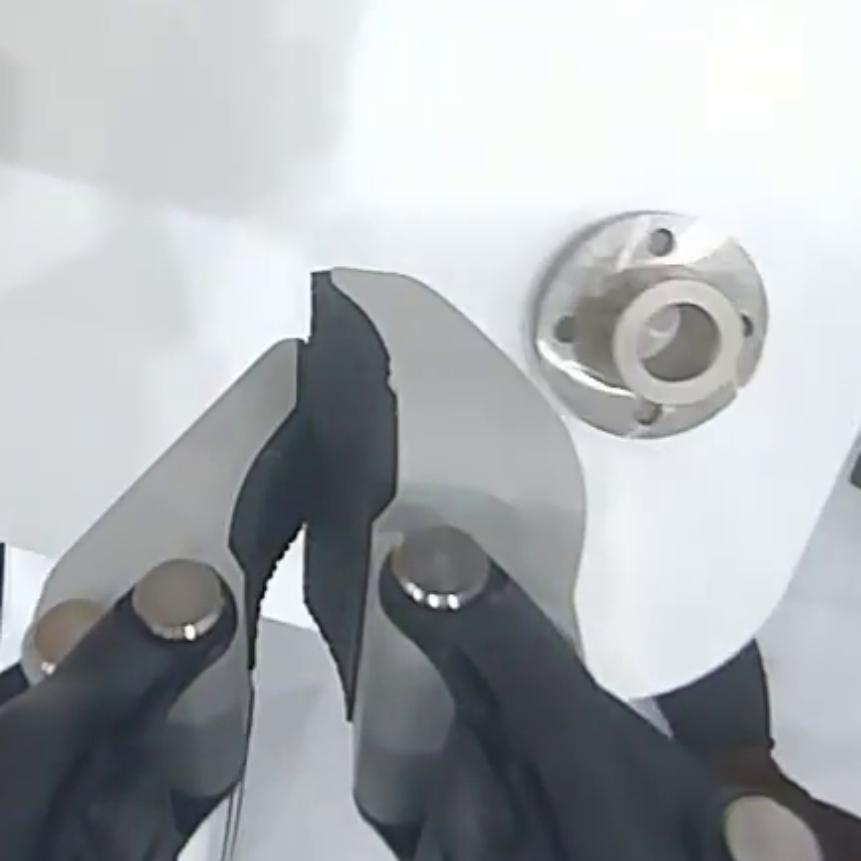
the small metal flanged bushing @ (653,307) grasp width: 60mm.
measured depth of the small metal flanged bushing @ (653,307): 230mm.
